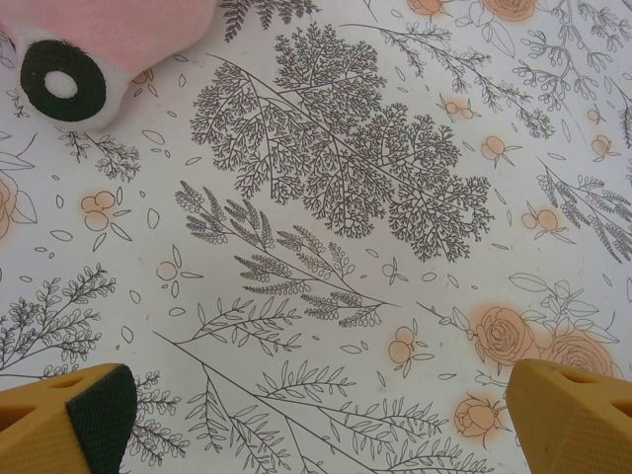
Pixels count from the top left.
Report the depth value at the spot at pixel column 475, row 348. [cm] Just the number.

18.0

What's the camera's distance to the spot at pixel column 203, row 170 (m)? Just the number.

0.178

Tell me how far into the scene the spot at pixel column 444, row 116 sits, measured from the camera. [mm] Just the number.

207

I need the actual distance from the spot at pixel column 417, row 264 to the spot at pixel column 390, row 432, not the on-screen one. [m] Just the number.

0.075

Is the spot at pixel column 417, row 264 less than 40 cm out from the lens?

yes

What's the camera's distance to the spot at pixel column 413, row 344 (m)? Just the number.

0.176

